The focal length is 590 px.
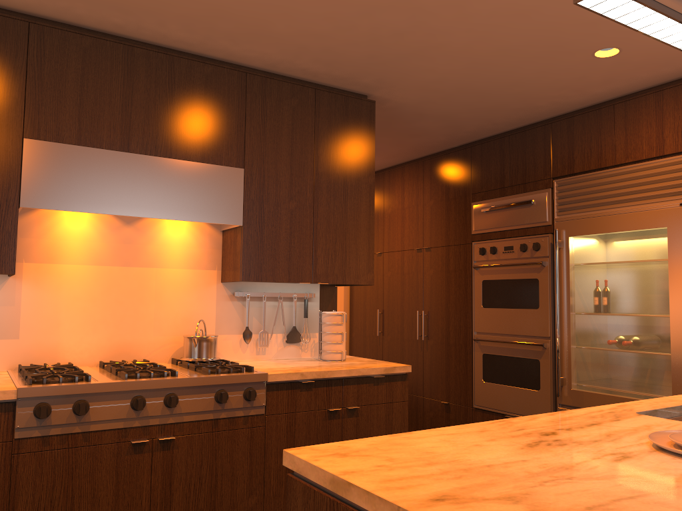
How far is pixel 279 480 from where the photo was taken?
9.48 feet

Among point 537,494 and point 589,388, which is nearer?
point 537,494

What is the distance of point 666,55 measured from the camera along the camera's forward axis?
313 centimetres

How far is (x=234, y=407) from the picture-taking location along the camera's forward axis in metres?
2.78

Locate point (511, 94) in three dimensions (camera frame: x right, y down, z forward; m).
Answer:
(1.08, -1.02, 3.74)

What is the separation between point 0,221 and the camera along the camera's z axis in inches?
103

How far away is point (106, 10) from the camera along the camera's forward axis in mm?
2717

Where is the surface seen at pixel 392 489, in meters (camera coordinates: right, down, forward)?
(0.10, 0.45, 1.13)

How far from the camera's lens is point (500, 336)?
14.6ft

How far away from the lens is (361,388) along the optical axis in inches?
125

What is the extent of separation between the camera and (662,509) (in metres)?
1.04

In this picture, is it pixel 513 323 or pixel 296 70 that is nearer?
pixel 296 70

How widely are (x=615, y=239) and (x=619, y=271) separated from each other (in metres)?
0.20

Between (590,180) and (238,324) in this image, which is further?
(590,180)

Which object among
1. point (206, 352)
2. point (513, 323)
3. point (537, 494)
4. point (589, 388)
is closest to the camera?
point (537, 494)

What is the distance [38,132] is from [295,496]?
2186 mm

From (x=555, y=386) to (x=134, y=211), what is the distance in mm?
2951

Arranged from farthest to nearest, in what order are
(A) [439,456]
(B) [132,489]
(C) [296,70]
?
1. (C) [296,70]
2. (B) [132,489]
3. (A) [439,456]

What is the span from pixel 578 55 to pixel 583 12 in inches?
19.3

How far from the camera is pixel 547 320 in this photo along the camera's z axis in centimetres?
408

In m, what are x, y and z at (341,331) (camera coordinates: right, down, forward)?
(0.01, 0.45, 3.50)

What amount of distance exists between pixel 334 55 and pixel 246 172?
0.79m

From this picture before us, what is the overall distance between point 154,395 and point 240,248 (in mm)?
966
